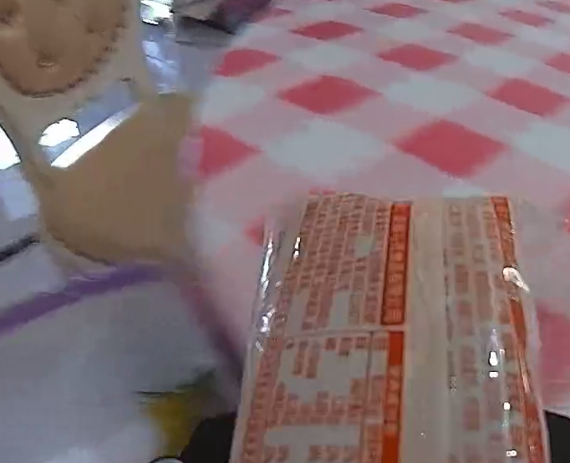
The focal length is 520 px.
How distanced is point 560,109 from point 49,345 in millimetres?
395

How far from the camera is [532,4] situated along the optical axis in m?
0.597

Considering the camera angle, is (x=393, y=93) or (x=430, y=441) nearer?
(x=430, y=441)

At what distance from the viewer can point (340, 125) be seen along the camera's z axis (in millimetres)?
341

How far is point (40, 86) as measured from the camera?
2.849 ft

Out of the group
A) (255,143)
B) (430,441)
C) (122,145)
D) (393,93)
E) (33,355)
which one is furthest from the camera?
(122,145)

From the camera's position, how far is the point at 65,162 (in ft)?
3.068

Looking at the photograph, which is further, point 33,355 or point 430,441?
point 33,355

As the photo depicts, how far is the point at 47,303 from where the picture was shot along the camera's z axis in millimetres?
269

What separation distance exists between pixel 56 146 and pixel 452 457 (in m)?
1.027

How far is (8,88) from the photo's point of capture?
0.801m

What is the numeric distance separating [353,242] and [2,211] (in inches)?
77.29

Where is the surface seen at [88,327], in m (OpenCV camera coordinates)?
(-0.117, 0.054, 0.283)

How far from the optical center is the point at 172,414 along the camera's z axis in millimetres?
297

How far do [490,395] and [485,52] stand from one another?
0.450 metres

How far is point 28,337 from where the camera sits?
270mm

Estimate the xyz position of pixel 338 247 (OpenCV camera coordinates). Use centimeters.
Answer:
(1.1, 0.3, 10.3)

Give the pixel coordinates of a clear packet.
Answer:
[398,414]
